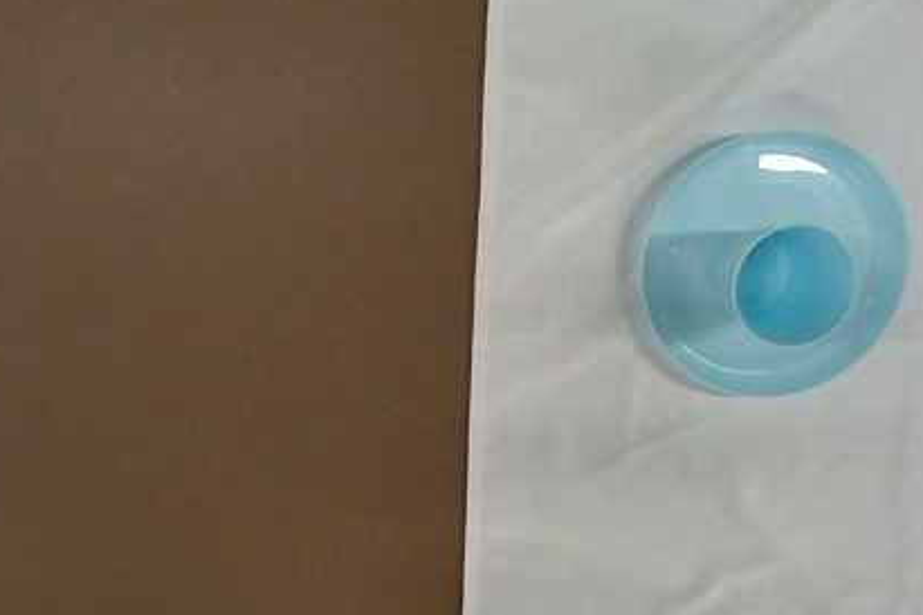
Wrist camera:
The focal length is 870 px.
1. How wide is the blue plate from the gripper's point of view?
0.185 m.
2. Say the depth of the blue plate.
0.620 m.
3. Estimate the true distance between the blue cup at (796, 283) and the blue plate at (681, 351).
0.087 m.
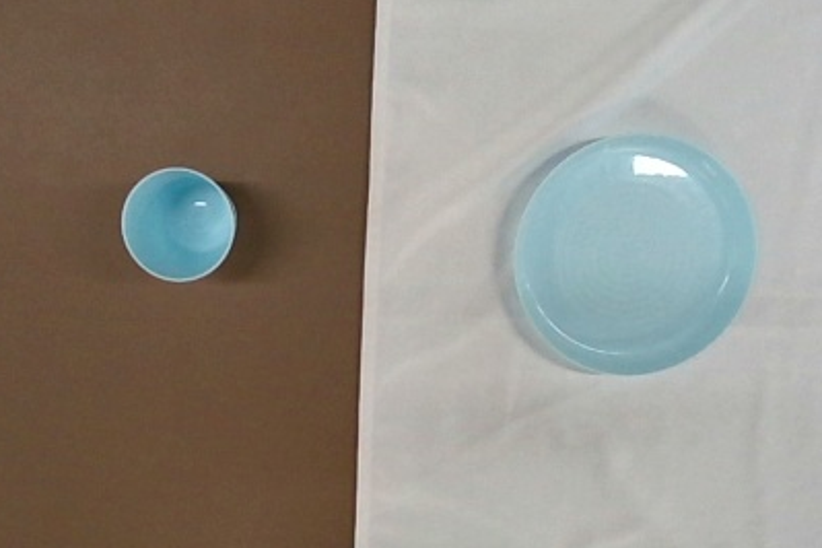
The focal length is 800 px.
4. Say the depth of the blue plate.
0.613 m.
